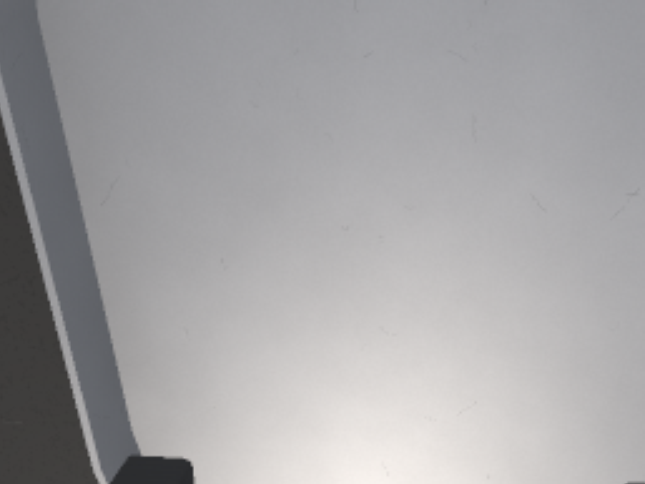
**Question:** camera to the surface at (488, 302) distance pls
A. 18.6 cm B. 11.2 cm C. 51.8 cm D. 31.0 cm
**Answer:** A

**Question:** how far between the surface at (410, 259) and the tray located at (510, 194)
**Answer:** 2.8 cm

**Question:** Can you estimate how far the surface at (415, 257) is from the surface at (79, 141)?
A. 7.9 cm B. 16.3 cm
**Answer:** A

